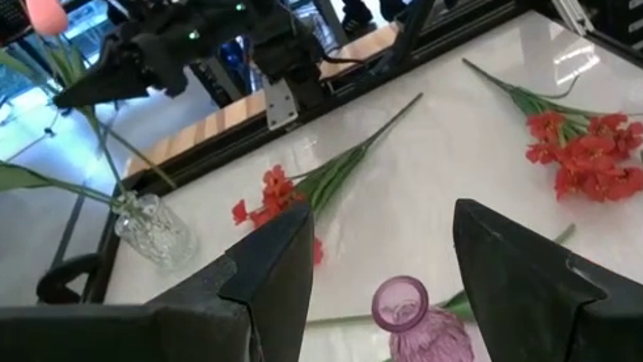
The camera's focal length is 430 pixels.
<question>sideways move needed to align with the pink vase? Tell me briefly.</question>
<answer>Approximately 1.9 inches to the right.</answer>
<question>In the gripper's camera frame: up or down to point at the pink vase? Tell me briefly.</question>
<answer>Down, in the image.</answer>
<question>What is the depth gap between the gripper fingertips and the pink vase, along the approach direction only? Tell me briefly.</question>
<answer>Still 4.8 inches.</answer>
